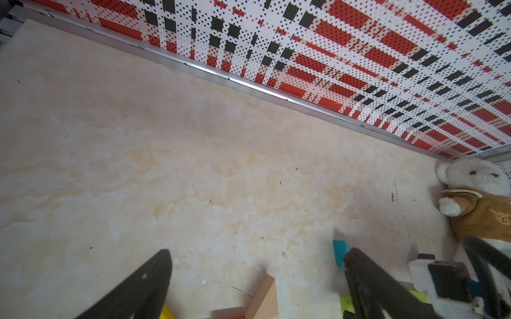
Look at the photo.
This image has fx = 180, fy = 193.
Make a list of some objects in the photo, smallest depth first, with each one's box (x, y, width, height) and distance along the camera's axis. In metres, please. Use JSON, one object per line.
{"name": "wooden triangular block", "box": [244, 274, 35, 45], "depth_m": 0.234}
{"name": "red block", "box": [328, 0, 42, 29], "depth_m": 0.287}
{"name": "teal block", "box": [333, 240, 18, 27], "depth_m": 0.314}
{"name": "red block", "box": [315, 20, 38, 26], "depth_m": 0.316}
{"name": "red block", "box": [381, 30, 36, 25], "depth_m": 0.321}
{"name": "red block", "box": [98, 17, 44, 23], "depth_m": 0.339}
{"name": "red block", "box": [364, 47, 34, 21], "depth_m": 0.349}
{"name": "red block", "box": [295, 54, 32, 18], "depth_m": 0.382}
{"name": "red block", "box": [339, 74, 28, 15], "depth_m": 0.409}
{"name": "red block", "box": [287, 67, 29, 16], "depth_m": 0.411}
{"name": "red block", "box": [329, 84, 26, 13], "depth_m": 0.446}
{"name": "red block", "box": [278, 82, 28, 16], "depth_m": 0.446}
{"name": "red block", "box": [318, 97, 25, 15], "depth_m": 0.478}

